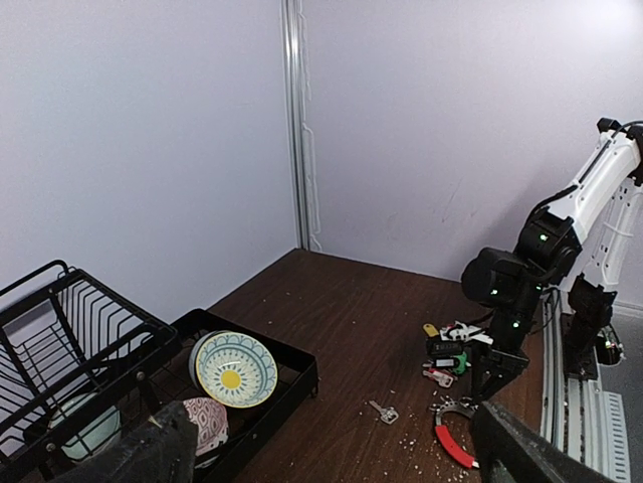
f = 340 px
distance camera the spot at pixel (551, 255)
(A) 36.1 cm
(B) 24.3 cm
(A) 36.1 cm

I'd like the distance from the camera to the spot at pixel (484, 147).
(A) 257.5 cm
(B) 69.7 cm
(C) 134.0 cm
(B) 69.7 cm

Between the spot at pixel (357, 212) and the spot at pixel (109, 237), which is further from where the shot was taken?
(A) the spot at pixel (357, 212)
(B) the spot at pixel (109, 237)
(A) the spot at pixel (357, 212)

